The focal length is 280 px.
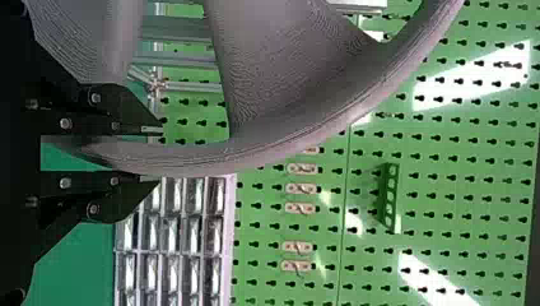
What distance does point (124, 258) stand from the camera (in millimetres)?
535

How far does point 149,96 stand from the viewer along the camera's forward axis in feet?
2.160

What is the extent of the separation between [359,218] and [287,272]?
0.755ft

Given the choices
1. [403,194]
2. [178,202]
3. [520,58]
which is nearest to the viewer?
[178,202]

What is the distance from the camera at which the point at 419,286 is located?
70.9cm

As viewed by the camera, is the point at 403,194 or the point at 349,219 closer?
the point at 403,194

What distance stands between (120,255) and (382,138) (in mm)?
644

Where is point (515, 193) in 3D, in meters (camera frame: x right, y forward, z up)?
(0.632, 0.705, -0.098)

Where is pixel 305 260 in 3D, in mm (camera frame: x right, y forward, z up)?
(86, 700, -268)

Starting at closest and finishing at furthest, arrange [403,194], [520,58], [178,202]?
1. [178,202]
2. [403,194]
3. [520,58]

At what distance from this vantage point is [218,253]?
0.537 metres

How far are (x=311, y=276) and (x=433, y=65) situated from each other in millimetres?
616

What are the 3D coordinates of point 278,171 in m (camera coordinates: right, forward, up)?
(0.017, 0.687, -0.040)

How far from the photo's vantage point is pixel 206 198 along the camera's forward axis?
529 mm

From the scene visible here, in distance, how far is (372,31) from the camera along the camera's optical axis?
0.676 m

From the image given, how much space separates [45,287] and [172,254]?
20.1cm

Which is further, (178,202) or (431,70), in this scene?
(431,70)

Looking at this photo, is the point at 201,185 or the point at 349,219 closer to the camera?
the point at 201,185

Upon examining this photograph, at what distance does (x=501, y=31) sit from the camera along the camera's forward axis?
2.245 feet

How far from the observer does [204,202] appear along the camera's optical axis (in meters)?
0.529

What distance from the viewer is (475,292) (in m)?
0.712

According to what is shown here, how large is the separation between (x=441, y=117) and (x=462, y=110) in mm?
58

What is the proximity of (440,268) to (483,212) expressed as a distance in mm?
184
